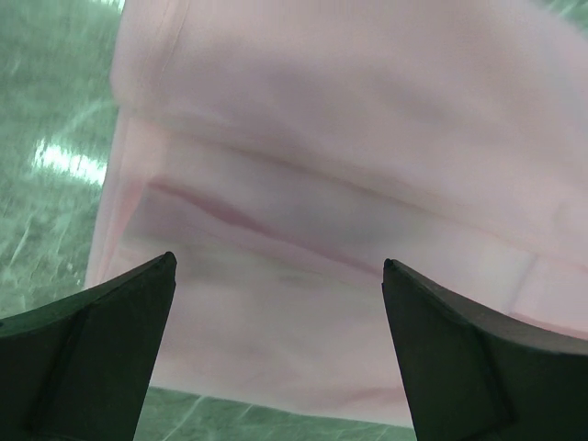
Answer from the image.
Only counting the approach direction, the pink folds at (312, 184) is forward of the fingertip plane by 4.5 cm.
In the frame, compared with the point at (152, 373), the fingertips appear higher.
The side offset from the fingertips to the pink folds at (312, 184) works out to 1.5 cm to the right.
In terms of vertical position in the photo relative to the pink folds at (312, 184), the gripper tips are further down.
